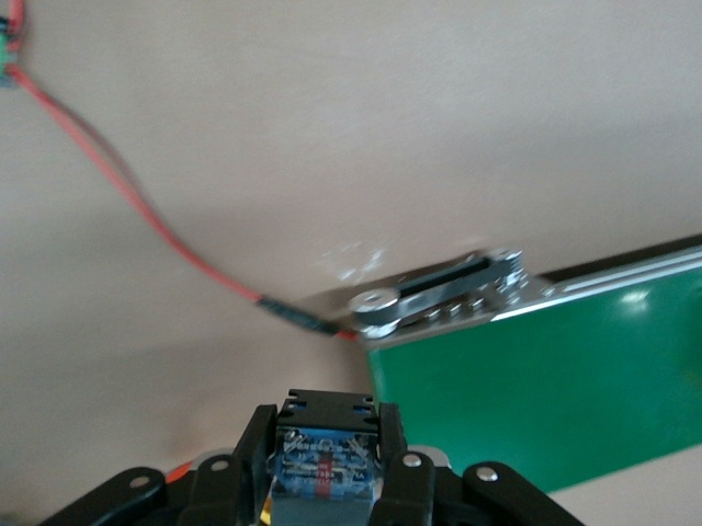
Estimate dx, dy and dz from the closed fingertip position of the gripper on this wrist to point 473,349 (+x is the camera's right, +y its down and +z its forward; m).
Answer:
(0.084, -0.012, 0.100)

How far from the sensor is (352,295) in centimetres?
31.1

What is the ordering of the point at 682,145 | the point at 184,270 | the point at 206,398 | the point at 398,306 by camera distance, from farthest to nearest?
the point at 682,145 → the point at 206,398 → the point at 184,270 → the point at 398,306

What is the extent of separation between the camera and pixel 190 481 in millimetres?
115

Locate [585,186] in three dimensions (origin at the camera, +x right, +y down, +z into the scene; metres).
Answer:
(0.179, -0.063, 0.327)

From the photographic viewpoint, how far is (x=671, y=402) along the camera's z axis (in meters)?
0.31

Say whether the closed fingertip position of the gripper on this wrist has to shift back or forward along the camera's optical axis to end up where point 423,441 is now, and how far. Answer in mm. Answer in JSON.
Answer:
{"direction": "forward", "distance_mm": 114}

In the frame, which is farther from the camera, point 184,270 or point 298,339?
point 298,339

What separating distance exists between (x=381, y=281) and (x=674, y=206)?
255 mm

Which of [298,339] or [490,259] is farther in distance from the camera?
[298,339]

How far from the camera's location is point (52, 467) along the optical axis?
300 millimetres

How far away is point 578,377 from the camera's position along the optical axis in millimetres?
285

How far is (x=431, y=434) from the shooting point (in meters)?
0.28

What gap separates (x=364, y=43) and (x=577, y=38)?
153mm

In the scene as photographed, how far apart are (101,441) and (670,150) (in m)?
0.48

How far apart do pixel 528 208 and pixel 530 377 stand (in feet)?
0.41

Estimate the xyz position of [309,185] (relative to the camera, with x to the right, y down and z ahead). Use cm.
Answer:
(-3.0, -5.5, 28.5)

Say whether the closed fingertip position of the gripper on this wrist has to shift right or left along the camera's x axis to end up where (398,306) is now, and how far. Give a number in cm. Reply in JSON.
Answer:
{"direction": "right", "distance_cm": 3.6}

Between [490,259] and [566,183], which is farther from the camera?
[566,183]

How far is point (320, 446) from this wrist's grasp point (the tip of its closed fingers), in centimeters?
3.1

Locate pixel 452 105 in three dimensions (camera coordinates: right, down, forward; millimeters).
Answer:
(67, -111, 290)

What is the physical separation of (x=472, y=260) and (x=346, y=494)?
8.09 inches

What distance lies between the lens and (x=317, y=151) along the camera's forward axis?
281mm

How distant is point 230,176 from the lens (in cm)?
27.4

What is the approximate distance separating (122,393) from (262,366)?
0.10 meters

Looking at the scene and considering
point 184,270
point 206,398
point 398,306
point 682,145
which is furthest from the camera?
point 682,145

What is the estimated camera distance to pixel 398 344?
254mm
